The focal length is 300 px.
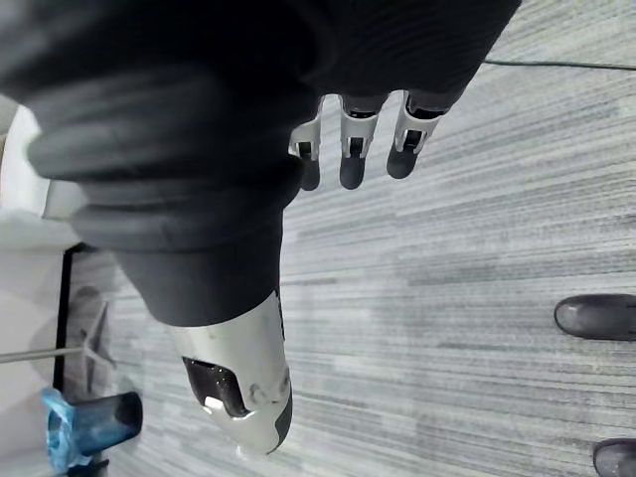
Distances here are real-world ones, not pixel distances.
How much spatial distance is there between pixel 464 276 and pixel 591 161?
262 millimetres

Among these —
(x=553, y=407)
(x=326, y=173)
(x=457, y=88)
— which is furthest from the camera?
(x=326, y=173)

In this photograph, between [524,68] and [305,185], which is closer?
[305,185]

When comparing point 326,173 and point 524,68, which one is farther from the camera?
point 326,173

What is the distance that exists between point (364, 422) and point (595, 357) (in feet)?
1.347

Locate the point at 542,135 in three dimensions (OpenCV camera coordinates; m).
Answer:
(0.393, -0.192, 0.518)

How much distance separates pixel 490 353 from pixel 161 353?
3.622 ft

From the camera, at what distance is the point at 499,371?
50.1 cm

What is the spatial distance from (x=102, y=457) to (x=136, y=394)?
45.9cm

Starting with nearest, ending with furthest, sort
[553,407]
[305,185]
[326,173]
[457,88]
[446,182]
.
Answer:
1. [457,88]
2. [305,185]
3. [553,407]
4. [446,182]
5. [326,173]

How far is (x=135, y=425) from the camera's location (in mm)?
1171

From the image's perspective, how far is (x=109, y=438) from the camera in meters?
1.100

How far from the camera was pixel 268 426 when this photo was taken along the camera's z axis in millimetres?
82

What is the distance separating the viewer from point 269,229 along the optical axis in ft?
0.197

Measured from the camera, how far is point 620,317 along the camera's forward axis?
42.8cm

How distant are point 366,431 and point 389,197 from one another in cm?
49.1

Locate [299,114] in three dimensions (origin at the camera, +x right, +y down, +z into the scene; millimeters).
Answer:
(-2, -26, 59)

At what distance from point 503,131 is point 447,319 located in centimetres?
35.6

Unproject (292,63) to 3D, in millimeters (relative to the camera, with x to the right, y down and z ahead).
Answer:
(-3, -32, 51)

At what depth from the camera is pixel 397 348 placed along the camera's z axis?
0.601m

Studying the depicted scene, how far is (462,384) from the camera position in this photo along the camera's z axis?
528mm

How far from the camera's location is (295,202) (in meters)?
0.812
